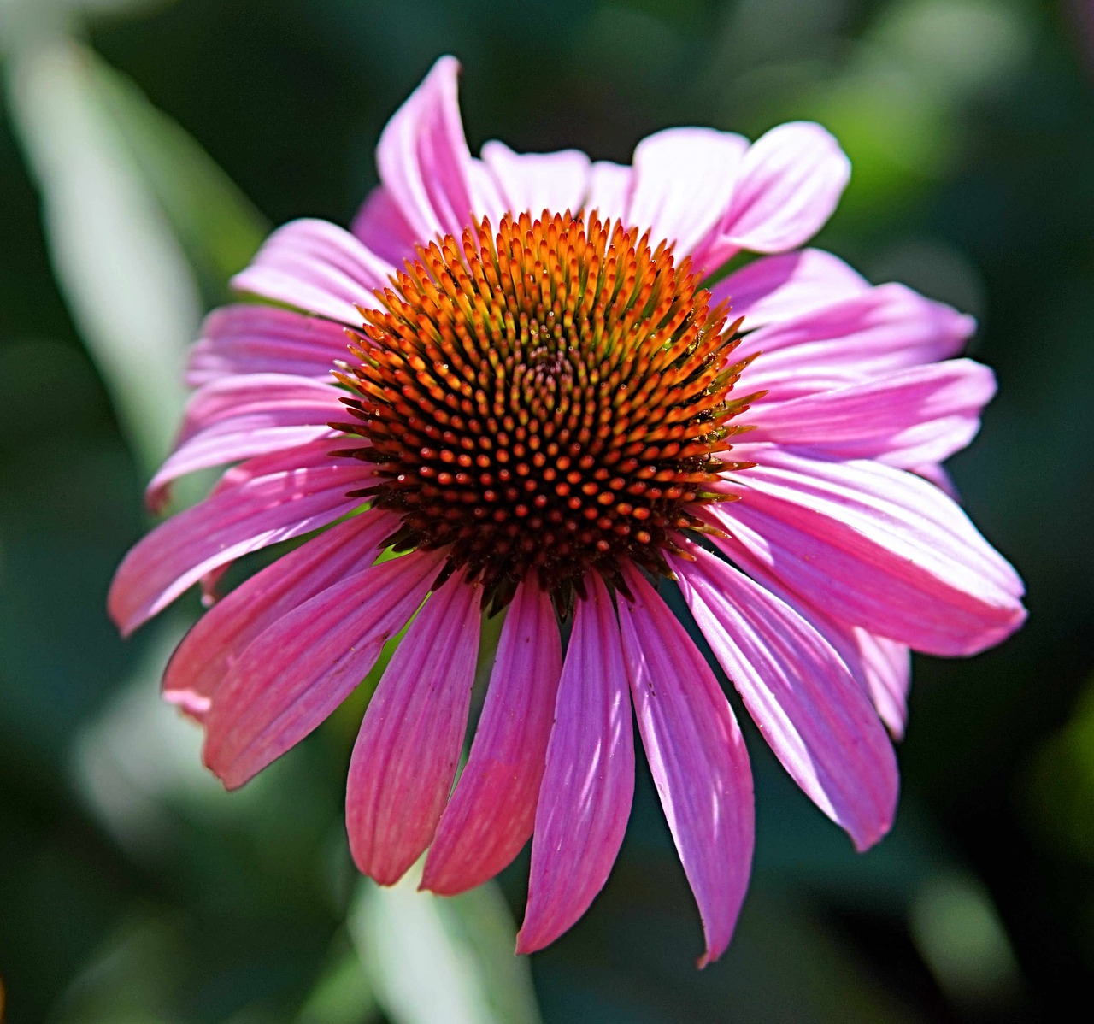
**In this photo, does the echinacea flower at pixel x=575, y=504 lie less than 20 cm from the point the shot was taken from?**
yep

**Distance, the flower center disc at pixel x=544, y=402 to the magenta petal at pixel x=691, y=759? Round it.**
3 cm

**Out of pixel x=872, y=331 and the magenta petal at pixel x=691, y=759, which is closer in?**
the magenta petal at pixel x=691, y=759

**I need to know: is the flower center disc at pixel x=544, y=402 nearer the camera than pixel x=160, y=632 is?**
yep

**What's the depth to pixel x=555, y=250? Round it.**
16 cm

